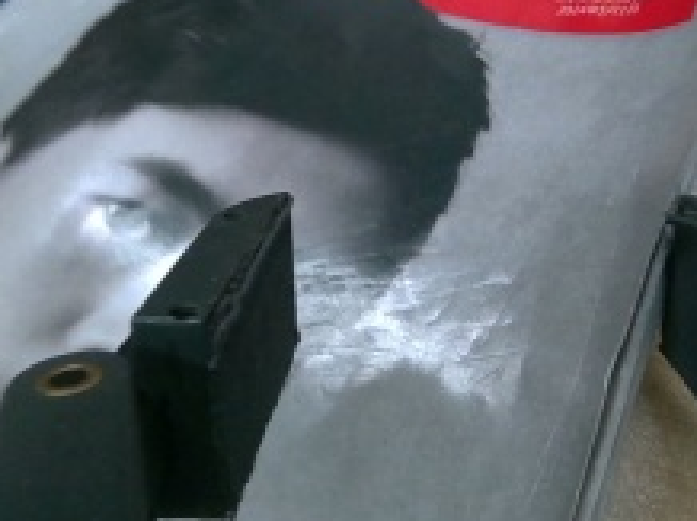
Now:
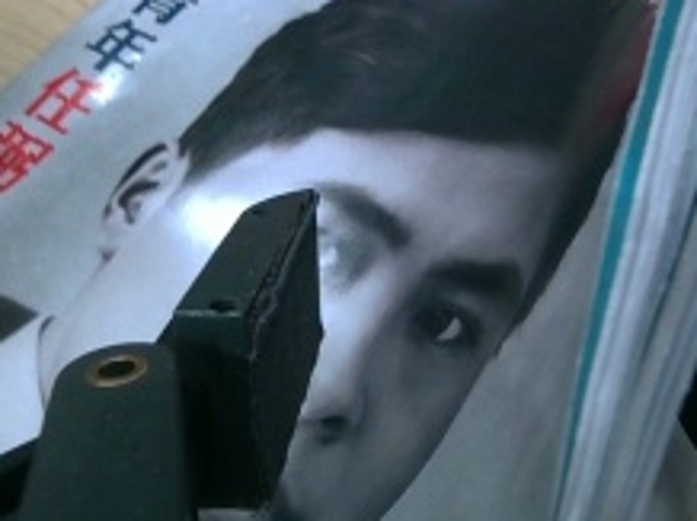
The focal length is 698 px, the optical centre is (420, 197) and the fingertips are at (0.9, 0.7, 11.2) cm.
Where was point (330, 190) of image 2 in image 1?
[147, 164]
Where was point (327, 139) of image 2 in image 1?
[148, 115]
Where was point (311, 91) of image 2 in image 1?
[136, 68]
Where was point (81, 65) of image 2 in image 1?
out of view
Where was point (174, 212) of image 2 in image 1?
out of view
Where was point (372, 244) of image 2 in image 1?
[186, 217]
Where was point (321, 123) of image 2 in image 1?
[143, 99]
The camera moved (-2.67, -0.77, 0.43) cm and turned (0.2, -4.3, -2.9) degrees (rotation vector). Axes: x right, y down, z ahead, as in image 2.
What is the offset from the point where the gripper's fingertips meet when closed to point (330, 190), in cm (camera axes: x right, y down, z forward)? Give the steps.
In image 1: (147, 164)
Lens distortion: small
With the camera's turn undone = (147, 164) rotated by (-0.2, 4.3, 2.9) degrees = (208, 155)
Parallax in x = 208 - 330 = -122 px
Pixels from centre = 208 - 420 = -212 px
Depth = (focal length × move right - pixels from centre × move ahead) / parallax = (698 × (-2.67) - (-212) × 0.43) / (-122) = (-1863.66 - (-91.16)) / (-122) = -1772.5 / (-122) = 14.5 cm
Right of the camera = (x - centre x) × depth / focal length = (330 - 420) × 14.5 / 698 = -1.9 cm
Down from the camera = (y - centre y) × depth / focal length = (190 - 197) × 14.5 / 698 = -0.1 cm
From the fingertips = (right, down, depth) - fingertips = (-1.9, -0.1, 14.5) - (0.9, 0.7, 11.2) = (-2.8, -0.8, 3.3) cm
Between the fingers? no
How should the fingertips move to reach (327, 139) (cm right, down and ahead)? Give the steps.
In image 1: (148, 115)
Lens distortion: small
With the camera's turn undone = (148, 115) rotated by (-0.2, 4.3, 2.9) degrees = (211, 108)
Parallax in x = 211 - 327 = -116 px
Pixels from centre = 211 - 420 = -209 px
Depth = (focal length × move right - pixels from centre × move ahead) / parallax = (698 × (-2.67) - (-209) × 0.43) / (-116) = (-1863.66 - (-89.87)) / (-116) = -1773.79 / (-116) = 15.3 cm
Right of the camera = (x - centre x) × depth / focal length = (327 - 420) × 15.3 / 698 = -2.0 cm
Down from the camera = (y - centre y) × depth / focal length = (139 - 197) × 15.3 / 698 = -1.3 cm
From the fingertips = (right, down, depth) - fingertips = (-2.0, -1.3, 15.3) - (0.9, 0.7, 11.2) = (-2.9, -2.0, 4.1) cm
Between the fingers? no
